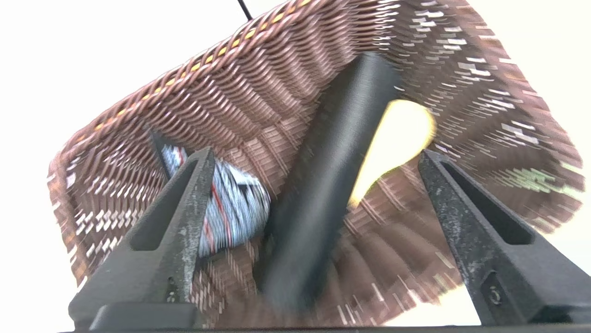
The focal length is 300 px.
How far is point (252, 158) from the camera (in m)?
0.285
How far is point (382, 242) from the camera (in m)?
0.222
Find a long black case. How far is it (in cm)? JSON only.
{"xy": [323, 175], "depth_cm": 20.2}
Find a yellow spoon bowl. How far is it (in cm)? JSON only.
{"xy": [397, 134], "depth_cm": 23.0}
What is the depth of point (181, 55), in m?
0.339
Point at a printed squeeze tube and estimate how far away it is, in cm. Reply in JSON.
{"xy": [235, 203], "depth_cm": 19.1}
